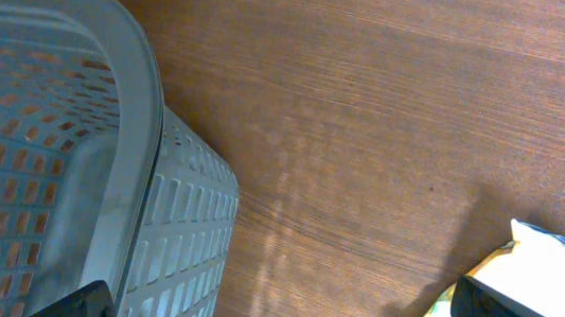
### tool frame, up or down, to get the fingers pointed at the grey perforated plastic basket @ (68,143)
Go down.

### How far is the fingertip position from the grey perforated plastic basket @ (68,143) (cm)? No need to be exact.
Close to 44 cm.

